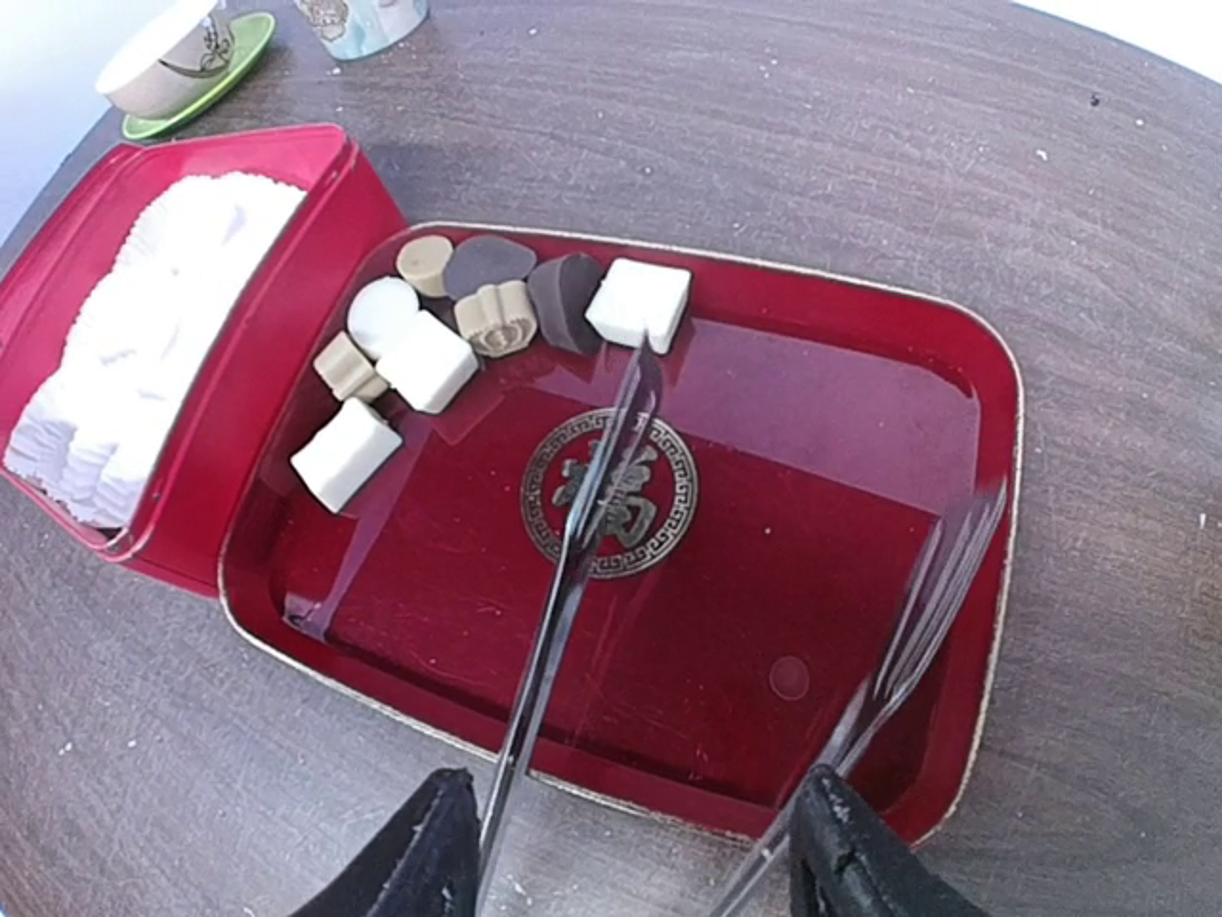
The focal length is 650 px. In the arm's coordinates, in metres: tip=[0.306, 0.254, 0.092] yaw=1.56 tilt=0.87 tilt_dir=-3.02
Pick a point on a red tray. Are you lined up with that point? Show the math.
Red tray: at (833, 405)
Where the gripper would land, going straight down: (678, 774)
Gap right in the image ≈ 0.055 m
Gap up in the image ≈ 0.108 m
Image right, in the arm's axes = (cos(yaw), sin(yaw)) = (cos(1.56), sin(1.56)) = (0.011, 1.000)
Image up, in the arm's axes = (-sin(yaw), cos(yaw)) = (-1.000, 0.011)
Move = gap right × image right + gap up × image up = 0.055 × (0.011, 1.000) + 0.108 × (-1.000, 0.011) = (-0.107, 0.056) m
New position = tip + move = (0.306, 0.254) + (-0.107, 0.056) = (0.199, 0.310) m
Distance to move = √((-0.107)² + 0.056²) = 0.121 m
Lined up (within 0.02 m)? 0.121 ≥ 0.02, so no
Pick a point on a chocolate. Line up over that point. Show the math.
Chocolate: at (562, 285)
Where the gripper would land, going straight down: (678, 774)
Gap right in the image ≈ -0.027 m
Gap up in the image ≈ 0.144 m
Image right, in the arm's axes = (cos(yaw), sin(yaw)) = (cos(1.56), sin(1.56)) = (0.011, 1.000)
Image up, in the arm's axes = (-sin(yaw), cos(yaw)) = (-1.000, 0.011)
Move = gap right × image right + gap up × image up = -0.027 × (0.011, 1.000) + 0.144 × (-1.000, 0.011) = (-0.144, -0.025) m
New position = tip + move = (0.306, 0.254) + (-0.144, -0.025) = (0.162, 0.229) m
Distance to move = √((-0.144)² + (-0.025)²) = 0.146 m
Lined up before moving (within 0.02 m)? 0.146 ≥ 0.02, so no
